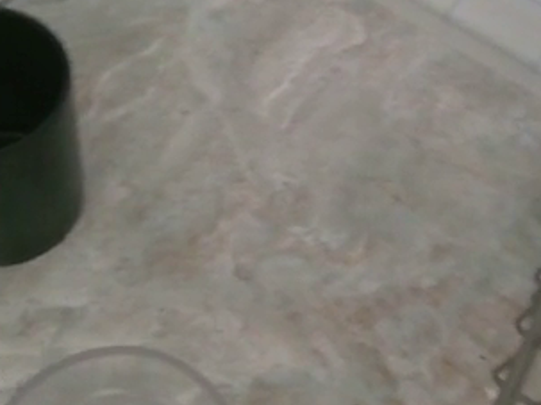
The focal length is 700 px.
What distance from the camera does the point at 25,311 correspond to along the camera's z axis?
1.116 feet

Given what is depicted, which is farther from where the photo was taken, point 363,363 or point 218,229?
point 218,229

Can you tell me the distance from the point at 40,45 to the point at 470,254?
0.250 metres

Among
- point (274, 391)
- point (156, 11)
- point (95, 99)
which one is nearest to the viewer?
point (274, 391)

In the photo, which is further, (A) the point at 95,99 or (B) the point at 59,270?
(A) the point at 95,99

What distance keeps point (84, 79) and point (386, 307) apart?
21.6 cm

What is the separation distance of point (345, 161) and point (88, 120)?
0.488 feet

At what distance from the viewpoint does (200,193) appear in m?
0.386

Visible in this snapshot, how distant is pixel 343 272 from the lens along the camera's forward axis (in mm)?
375

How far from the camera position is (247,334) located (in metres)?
0.351

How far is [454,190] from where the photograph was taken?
0.414 m

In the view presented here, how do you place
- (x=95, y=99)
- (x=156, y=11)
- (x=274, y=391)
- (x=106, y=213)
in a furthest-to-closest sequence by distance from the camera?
1. (x=156, y=11)
2. (x=95, y=99)
3. (x=106, y=213)
4. (x=274, y=391)

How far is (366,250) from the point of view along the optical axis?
0.384 meters

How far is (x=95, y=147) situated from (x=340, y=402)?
18.7 centimetres

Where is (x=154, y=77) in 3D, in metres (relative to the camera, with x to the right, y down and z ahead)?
(-0.069, -0.075, 0.420)

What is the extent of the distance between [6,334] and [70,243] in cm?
5.3

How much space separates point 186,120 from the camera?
40.8 centimetres

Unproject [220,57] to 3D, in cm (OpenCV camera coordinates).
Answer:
(-3.1, -9.0, 43.6)

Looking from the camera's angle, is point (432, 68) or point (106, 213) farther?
point (432, 68)

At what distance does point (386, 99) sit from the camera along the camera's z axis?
0.441 m

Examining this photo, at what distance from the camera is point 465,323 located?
371 millimetres

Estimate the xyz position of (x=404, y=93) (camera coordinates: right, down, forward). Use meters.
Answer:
(0.087, -0.070, 0.446)

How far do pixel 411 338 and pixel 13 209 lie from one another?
202 mm
